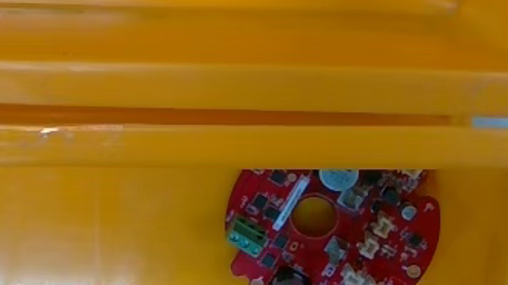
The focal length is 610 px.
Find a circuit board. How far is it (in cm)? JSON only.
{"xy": [374, 241], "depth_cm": 25.8}
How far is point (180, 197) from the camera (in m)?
0.270
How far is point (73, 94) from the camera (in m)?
0.189
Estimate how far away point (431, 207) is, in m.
0.255
